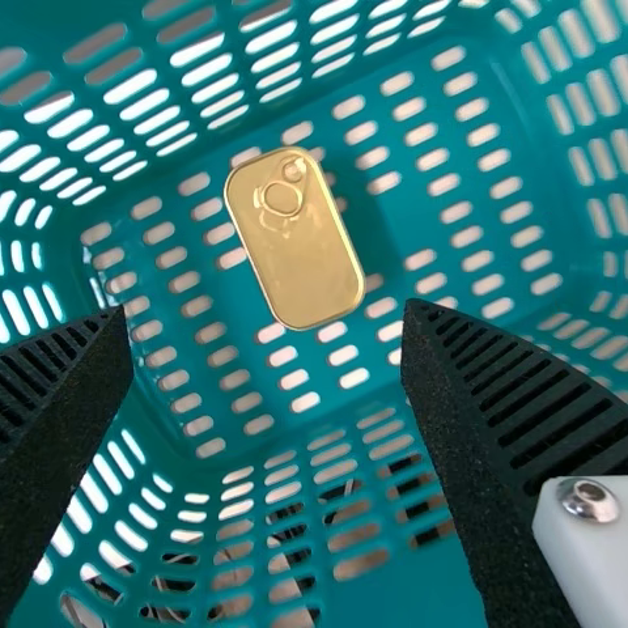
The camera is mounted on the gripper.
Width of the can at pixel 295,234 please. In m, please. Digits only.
0.057
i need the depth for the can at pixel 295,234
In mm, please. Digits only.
289
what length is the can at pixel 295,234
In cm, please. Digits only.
10.1
